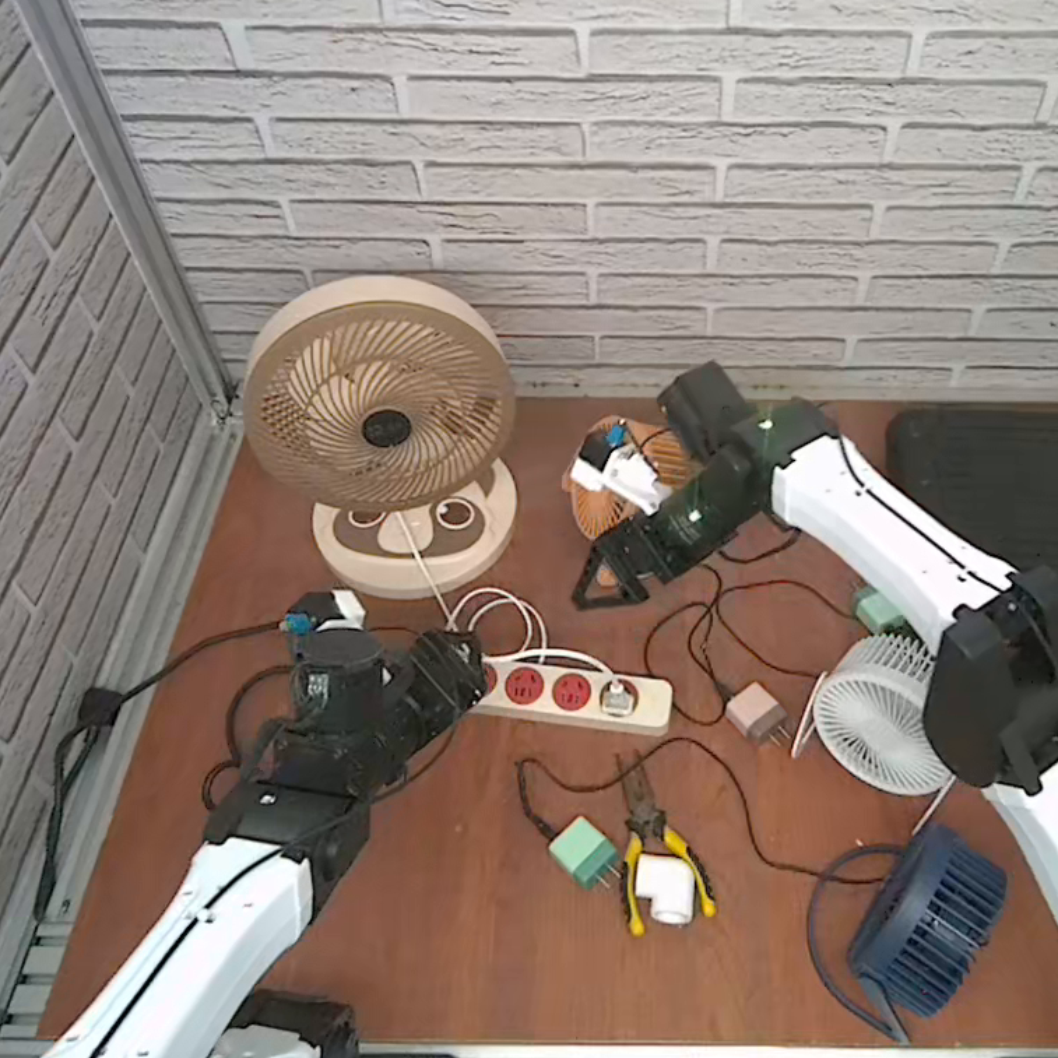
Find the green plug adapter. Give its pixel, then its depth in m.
(580, 849), 0.858 m
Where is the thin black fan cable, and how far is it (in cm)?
(549, 832), 87.8 cm
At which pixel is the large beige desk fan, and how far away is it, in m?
(386, 404), 0.871 m
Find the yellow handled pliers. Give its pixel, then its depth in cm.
(645, 826), 88.5 cm
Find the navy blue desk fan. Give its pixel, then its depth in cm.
(927, 921), 72.0 cm
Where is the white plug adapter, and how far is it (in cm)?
(667, 881), 84.2 cm
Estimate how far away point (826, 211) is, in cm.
106.8
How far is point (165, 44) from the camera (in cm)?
93.2
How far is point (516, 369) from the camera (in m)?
1.237
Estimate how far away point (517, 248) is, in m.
1.107
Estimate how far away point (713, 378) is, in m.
0.828
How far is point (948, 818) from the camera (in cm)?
89.9
